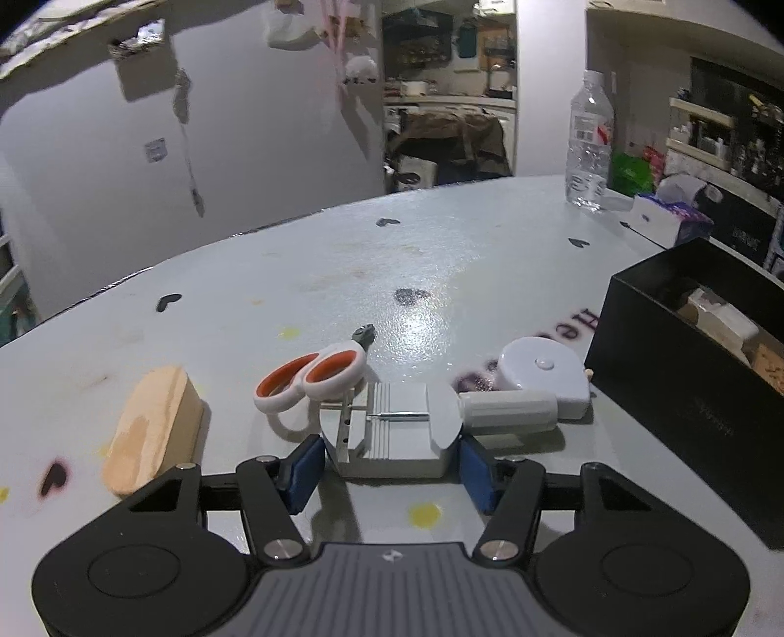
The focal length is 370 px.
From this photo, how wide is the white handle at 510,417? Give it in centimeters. Approximately 2 centimeters.
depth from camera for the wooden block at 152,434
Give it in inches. Close to 6 inches.
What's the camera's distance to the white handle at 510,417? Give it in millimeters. The depth is 148 millimeters.
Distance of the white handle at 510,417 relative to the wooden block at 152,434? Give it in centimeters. 17 centimeters or so.
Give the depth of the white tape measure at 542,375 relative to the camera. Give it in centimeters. It's 18 centimeters away.
